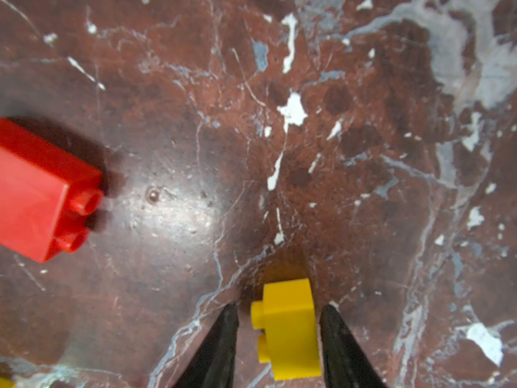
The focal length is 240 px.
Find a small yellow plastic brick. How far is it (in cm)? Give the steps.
Position in the image: (283, 314)
Edges: (264, 333), (315, 326)
Size in the image = √((315 − 264)² + (333 − 326)²) = 51 px
Real size ≈ 1.9 cm
Distance = focal length × real size / size in the image = 240 × 1.9 / 51 = 8.9 cm
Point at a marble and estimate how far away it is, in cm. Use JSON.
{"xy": [438, 207], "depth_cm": 9.3}
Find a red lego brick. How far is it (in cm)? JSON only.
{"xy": [26, 195], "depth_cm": 7.5}
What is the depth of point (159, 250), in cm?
9.7
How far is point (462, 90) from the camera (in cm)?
8.2
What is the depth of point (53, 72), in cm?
8.1
